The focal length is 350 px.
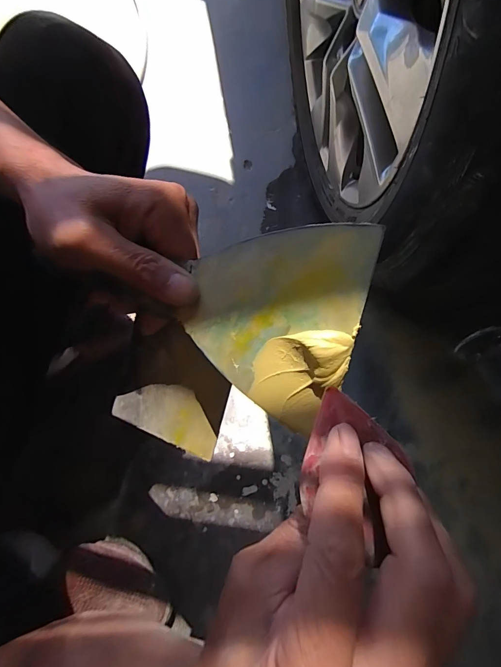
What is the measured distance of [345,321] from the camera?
0.188 metres

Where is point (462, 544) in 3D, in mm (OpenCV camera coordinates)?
(332, 324, 533)

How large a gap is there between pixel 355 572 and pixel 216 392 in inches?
5.85

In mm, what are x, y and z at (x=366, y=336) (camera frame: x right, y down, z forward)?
(215, 1, 617)

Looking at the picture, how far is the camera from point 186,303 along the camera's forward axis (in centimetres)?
21.8

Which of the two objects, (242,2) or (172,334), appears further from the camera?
(242,2)

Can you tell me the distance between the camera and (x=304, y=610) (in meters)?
0.125

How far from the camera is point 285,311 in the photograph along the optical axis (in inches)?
7.87

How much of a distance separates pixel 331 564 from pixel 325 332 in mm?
104

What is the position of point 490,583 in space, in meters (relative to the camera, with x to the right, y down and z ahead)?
(0.362, 0.369, 0.511)

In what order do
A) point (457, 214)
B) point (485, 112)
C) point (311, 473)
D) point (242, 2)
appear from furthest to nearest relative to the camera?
point (242, 2)
point (457, 214)
point (485, 112)
point (311, 473)

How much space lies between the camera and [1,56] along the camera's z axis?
31.0cm

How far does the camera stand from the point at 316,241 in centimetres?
19.0

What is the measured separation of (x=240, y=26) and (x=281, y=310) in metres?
1.102

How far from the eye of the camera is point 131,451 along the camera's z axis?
1.974 feet

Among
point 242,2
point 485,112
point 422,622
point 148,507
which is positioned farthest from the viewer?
point 242,2

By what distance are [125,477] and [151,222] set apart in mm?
495

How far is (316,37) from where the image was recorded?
53.9 centimetres

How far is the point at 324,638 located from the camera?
4.73 inches

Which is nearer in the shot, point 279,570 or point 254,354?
point 279,570

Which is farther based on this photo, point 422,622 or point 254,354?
point 254,354

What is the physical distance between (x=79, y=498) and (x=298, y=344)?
528 mm
